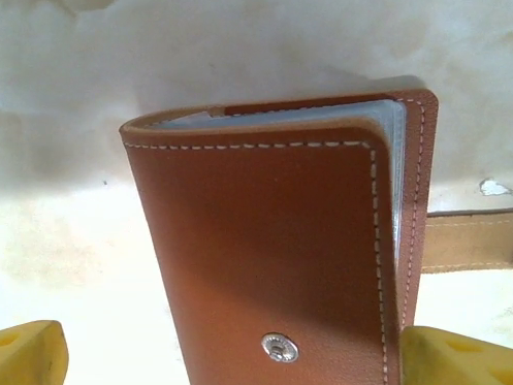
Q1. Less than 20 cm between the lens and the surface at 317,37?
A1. Yes

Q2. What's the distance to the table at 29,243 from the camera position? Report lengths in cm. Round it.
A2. 13

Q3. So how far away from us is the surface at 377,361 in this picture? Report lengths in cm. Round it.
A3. 9

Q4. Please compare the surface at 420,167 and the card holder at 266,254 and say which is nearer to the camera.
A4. card holder at 266,254

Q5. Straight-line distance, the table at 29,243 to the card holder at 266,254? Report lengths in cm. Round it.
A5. 9

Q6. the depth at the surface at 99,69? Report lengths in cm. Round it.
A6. 11

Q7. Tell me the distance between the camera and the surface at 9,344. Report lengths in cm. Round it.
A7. 8

